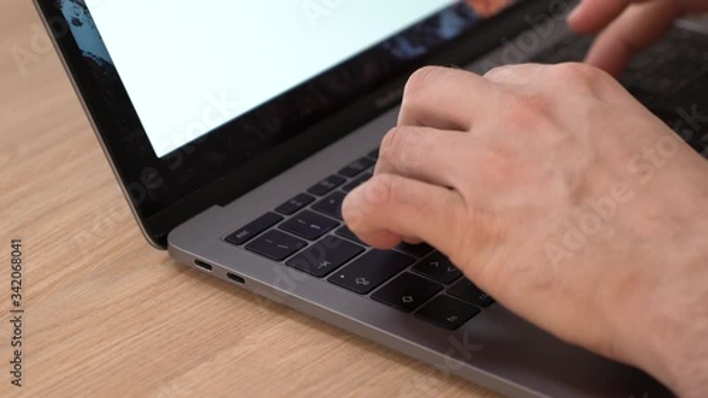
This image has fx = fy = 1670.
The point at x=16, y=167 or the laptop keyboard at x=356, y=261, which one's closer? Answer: The laptop keyboard at x=356, y=261
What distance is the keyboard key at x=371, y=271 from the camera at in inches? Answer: ~27.1 inches
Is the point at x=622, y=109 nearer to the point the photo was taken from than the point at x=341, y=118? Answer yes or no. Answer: Yes
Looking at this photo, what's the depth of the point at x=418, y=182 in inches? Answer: ~25.9 inches
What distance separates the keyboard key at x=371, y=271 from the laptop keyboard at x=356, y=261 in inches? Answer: ~0.4 inches
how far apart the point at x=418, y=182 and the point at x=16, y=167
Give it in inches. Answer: ~10.6 inches
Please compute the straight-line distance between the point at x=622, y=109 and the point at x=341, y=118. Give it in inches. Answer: ~7.7 inches
